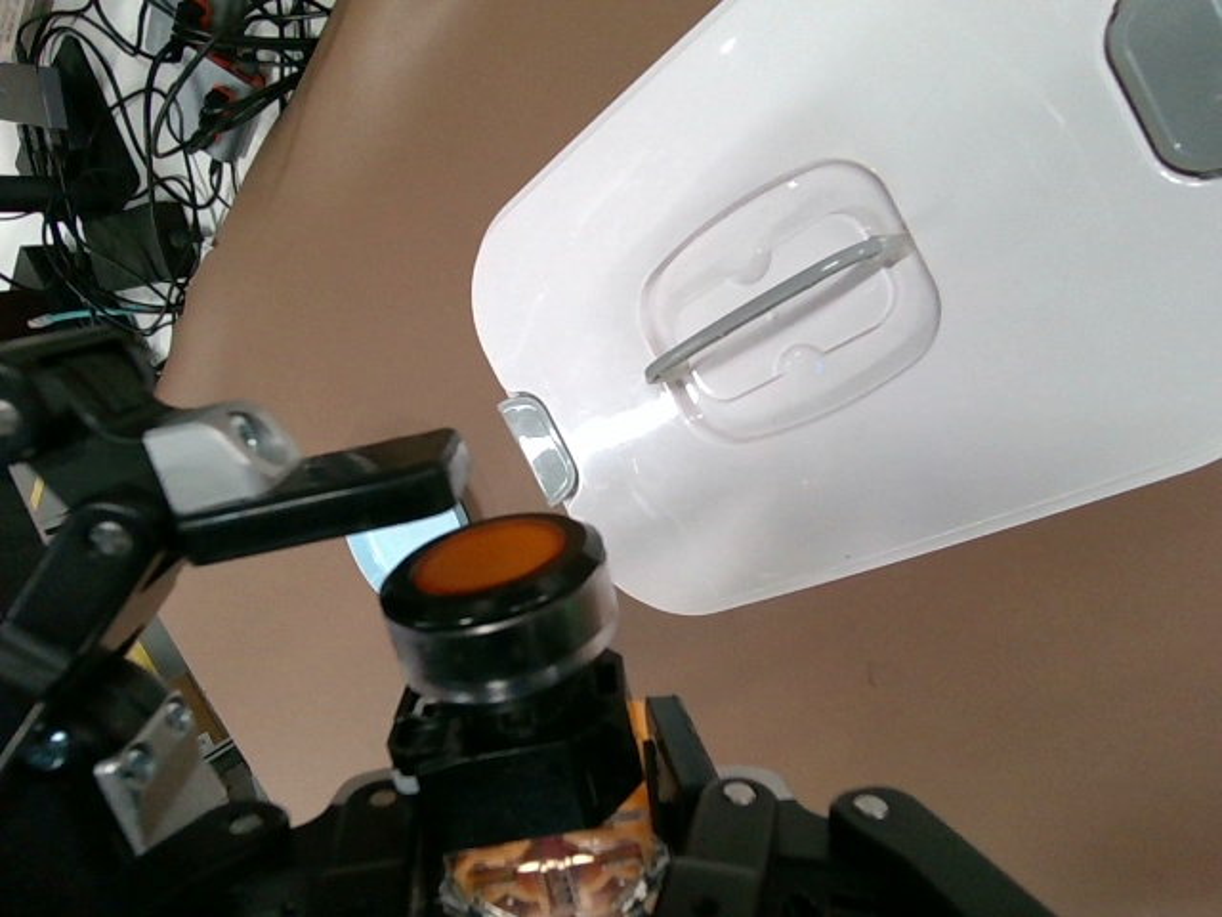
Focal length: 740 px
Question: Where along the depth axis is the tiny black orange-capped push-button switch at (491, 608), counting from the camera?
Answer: It's roughly 105 mm from the lens.

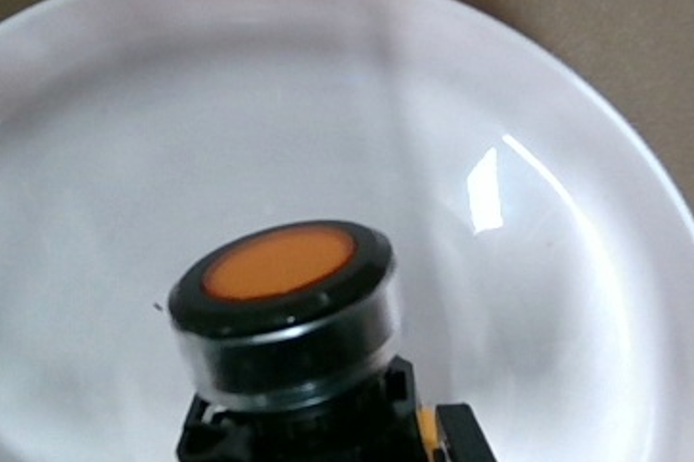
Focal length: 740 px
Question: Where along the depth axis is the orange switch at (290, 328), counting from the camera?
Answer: It's roughly 105 mm from the lens.

